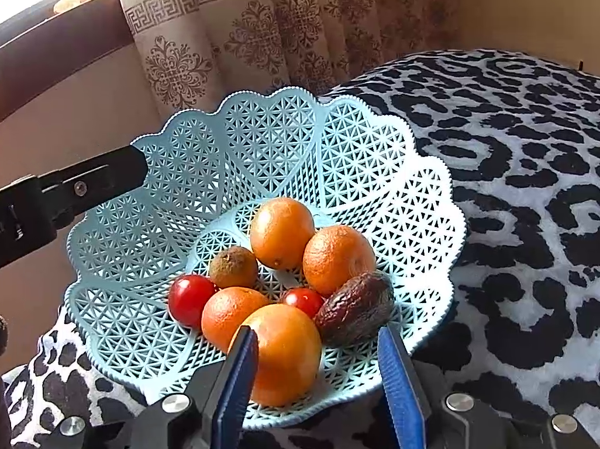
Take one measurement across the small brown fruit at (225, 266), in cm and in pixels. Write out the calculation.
True size ≈ 2.8 cm
Endpoints: (208, 267), (258, 266)
Apparent size = √((258 - 208)² + (267 - 266)²) = 50 px
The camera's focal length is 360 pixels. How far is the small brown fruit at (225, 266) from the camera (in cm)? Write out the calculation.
Distance = focal length · true size / apparent size = 360 · 2.8 / 50 = 20.2 cm
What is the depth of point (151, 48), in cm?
49.0
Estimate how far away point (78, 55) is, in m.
0.45
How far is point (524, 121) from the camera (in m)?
0.28
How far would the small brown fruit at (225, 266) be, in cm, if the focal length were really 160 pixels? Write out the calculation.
Distance = focal length · true size / apparent size = 160 · 2.8 / 50 = 9.0 cm
